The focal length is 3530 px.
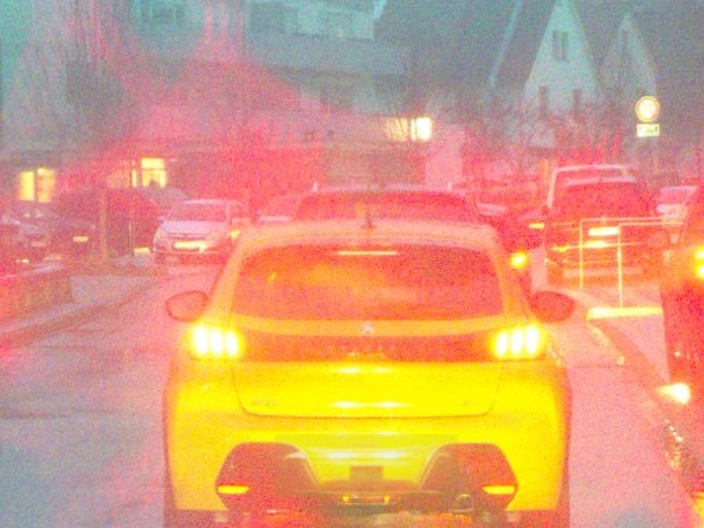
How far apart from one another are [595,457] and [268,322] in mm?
1437

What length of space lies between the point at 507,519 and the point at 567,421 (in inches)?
19.0

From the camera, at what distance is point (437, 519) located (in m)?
14.1

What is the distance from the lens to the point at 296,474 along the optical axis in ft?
46.3

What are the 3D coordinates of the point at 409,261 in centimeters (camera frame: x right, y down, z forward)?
(24, -1, 1459)

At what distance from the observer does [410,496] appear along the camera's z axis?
14.1m

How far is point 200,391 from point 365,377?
0.69 m

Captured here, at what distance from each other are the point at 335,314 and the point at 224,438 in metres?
0.67

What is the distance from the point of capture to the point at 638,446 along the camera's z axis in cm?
1410

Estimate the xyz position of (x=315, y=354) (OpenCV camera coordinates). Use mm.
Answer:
(-143, 361, 14188)

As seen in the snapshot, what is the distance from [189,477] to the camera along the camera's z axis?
1424 centimetres

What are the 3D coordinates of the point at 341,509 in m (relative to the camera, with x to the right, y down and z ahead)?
(-0.04, 0.97, 14.09)

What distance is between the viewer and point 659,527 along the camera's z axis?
13.9m

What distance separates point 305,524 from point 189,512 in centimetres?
53

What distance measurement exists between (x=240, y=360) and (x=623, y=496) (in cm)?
164

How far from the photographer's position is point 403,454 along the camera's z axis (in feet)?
46.2

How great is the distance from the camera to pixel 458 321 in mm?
14260

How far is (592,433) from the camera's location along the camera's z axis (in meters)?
14.3
